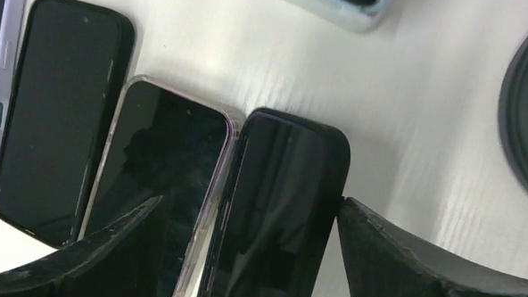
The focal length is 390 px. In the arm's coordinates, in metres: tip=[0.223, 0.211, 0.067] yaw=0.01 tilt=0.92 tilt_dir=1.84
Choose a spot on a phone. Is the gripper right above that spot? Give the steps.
Phone: at (273, 232)
Going straight down, the gripper lands at: (259, 202)
Gap right in the picture ~ 0.005 m
Gap up in the picture ~ -0.012 m
Picture right, in the arm's axes = (cos(yaw), sin(yaw)) = (cos(0.01), sin(0.01)) = (1.000, 0.010)
Picture up, in the arm's axes = (-sin(yaw), cos(yaw)) = (-0.010, 1.000)
Move = gap right * picture right + gap up * picture up = 0.005 * (1.000, 0.010) + (-0.012) * (-0.010, 1.000) = (0.005, -0.012) m
Target = tip + move = (0.223, 0.211) + (0.005, -0.012) = (0.228, 0.199) m
Distance to move = sqrt(0.005**2 + (-0.012)**2) = 0.013 m
Lined up (within 0.02 m)? 0.013 < 0.02, so yes
